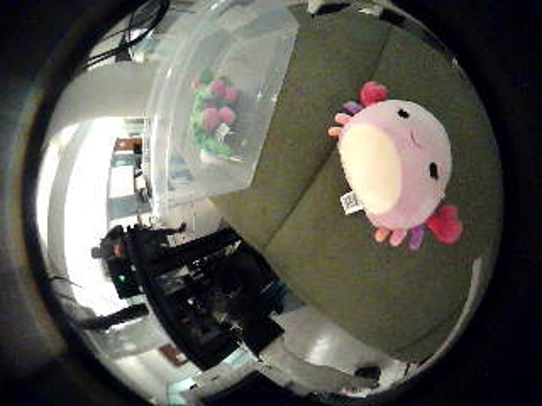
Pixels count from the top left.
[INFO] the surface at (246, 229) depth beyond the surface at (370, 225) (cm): 16.7
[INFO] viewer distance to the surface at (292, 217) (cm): 23.8
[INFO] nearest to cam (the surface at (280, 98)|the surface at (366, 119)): surface at (366, 119)
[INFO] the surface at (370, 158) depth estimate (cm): 8.2
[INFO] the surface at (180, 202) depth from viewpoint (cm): 14.3
